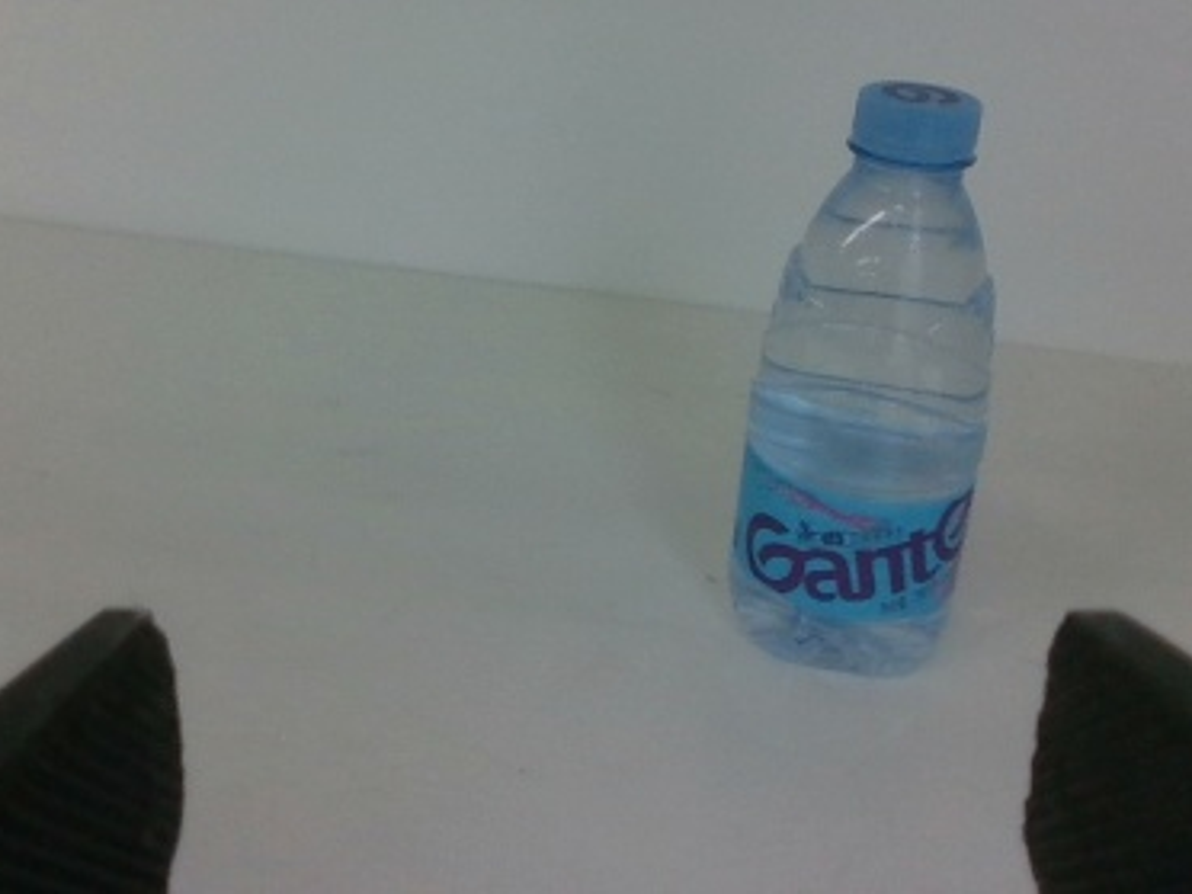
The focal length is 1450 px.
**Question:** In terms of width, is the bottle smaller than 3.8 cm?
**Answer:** nope

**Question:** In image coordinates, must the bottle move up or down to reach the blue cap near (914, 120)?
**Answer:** up

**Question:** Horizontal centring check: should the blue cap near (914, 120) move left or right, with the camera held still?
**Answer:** left

